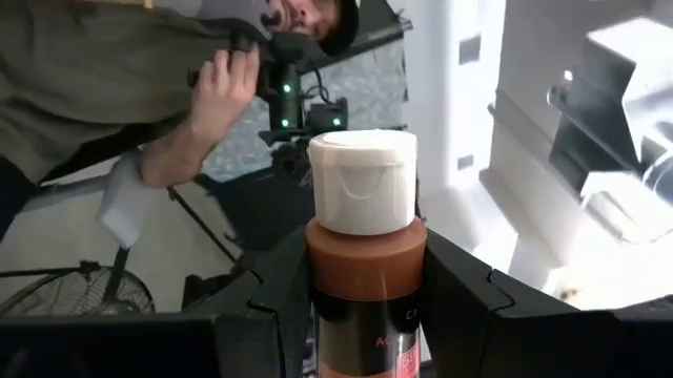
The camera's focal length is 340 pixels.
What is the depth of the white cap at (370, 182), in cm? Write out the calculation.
Physical size ≈ 2.7 cm
Endpoints: (313, 182), (415, 182)
Apparent size = 415 - 313 = 102 px
Distance = focal length * physical size / apparent size = 340 * 2.7 / 102 = 9.0 cm
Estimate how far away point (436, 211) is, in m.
3.414
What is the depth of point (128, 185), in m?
0.711
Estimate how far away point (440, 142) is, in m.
2.894
